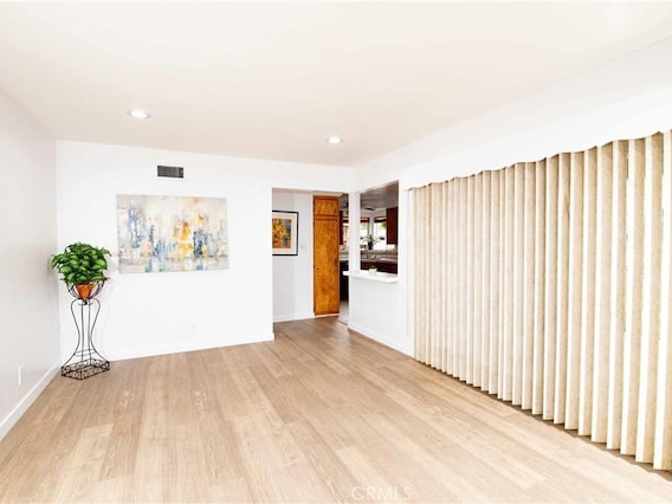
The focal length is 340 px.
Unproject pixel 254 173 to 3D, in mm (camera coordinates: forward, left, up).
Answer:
(4454, 1081, 1042)

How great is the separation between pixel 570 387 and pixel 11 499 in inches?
133

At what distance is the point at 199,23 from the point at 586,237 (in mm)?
2634

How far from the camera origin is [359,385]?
3.15m

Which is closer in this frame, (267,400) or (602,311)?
(602,311)

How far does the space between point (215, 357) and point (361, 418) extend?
2.06 metres

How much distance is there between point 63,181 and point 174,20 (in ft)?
9.24

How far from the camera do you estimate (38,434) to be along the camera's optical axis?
2.24m

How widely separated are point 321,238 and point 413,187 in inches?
106

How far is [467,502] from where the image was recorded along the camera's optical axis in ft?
5.76

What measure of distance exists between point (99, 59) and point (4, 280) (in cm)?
168

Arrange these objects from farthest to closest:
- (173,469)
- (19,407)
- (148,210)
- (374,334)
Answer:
(374,334) → (148,210) → (19,407) → (173,469)

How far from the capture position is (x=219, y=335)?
14.1 feet

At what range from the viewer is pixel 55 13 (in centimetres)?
159

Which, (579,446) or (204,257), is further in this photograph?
(204,257)

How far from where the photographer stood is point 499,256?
2.94m

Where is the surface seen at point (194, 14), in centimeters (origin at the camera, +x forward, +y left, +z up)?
(163, 70, 116)

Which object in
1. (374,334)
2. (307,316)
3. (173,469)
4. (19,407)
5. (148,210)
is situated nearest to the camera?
(173,469)

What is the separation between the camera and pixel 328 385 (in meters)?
3.15

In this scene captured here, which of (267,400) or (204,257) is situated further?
(204,257)

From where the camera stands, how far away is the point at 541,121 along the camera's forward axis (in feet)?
8.56

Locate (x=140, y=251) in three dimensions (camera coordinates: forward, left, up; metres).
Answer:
(3.83, 2.27, 0.01)

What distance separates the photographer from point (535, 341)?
267 centimetres
